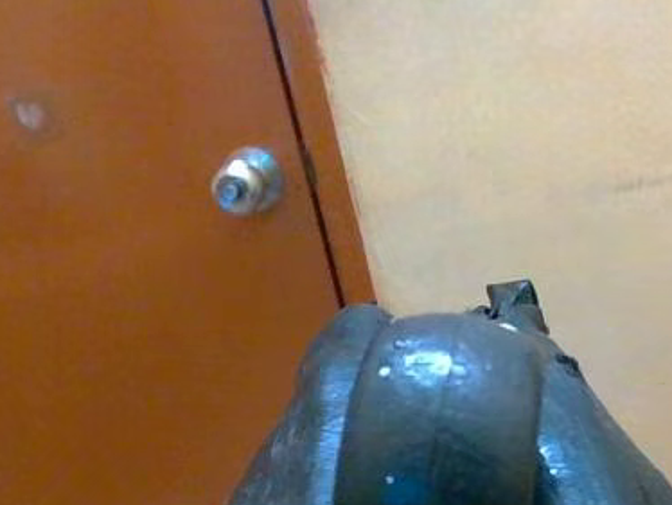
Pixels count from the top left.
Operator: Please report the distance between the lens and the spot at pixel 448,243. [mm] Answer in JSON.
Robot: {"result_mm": 665}
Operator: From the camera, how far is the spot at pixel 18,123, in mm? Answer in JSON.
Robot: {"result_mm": 742}
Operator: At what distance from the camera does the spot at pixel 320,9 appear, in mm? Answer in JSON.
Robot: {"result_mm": 628}
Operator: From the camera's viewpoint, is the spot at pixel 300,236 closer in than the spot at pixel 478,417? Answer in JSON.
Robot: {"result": false}
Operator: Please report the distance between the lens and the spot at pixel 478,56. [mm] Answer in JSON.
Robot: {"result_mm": 604}
